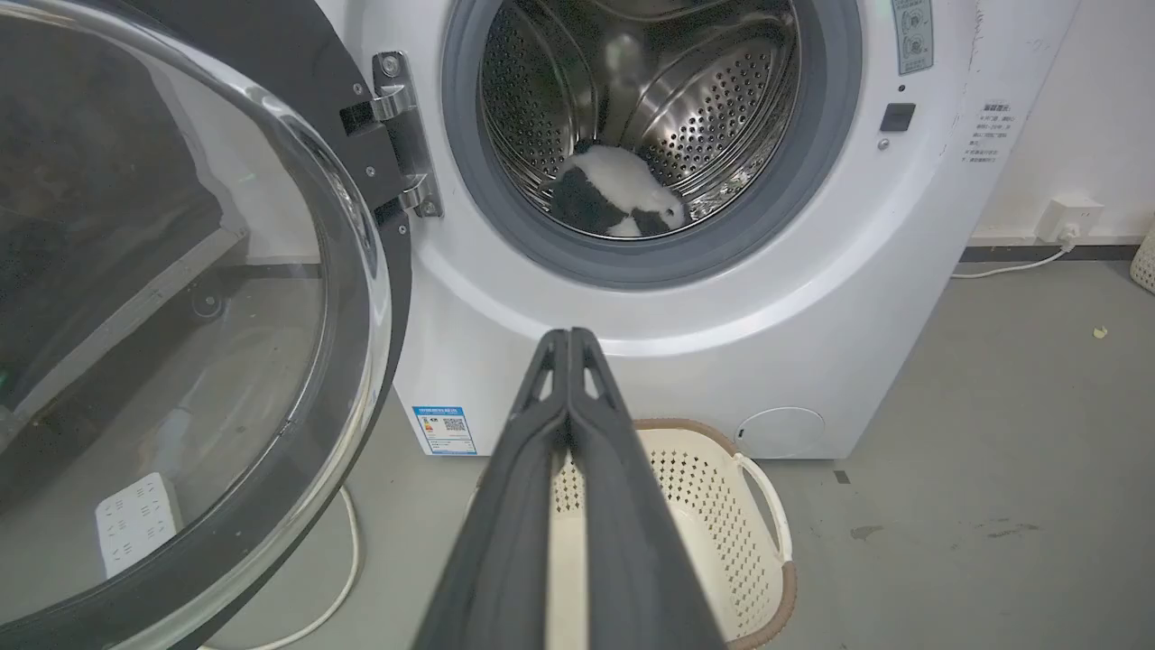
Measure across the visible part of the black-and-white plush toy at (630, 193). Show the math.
Actual size ≈ 18.4 cm
Endpoints: (554, 181), (683, 203)
Size in the image = √((683 − 554)² + (203 − 181)²) = 131 px
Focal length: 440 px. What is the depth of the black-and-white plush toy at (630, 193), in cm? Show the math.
Distance = focal length × actual size ÷ size in the image = 440 × 18.4 ÷ 131 = 61.8 cm
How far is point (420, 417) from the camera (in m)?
0.591
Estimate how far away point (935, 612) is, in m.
0.476
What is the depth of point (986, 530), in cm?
54.0
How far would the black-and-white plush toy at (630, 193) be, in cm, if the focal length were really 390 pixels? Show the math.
Distance = focal length × actual size ÷ size in the image = 390 × 18.4 ÷ 131 = 54.8 cm
